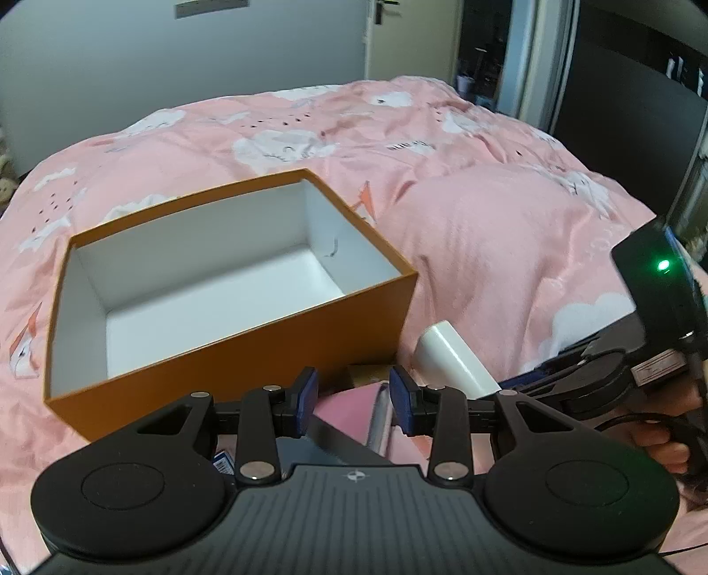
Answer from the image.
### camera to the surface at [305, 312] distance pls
205 millimetres

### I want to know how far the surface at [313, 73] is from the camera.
1338 millimetres

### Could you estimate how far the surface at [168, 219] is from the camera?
312 millimetres

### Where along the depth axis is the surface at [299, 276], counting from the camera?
379 millimetres

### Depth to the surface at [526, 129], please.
693 millimetres

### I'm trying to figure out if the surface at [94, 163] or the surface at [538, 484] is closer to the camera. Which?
The surface at [538, 484]

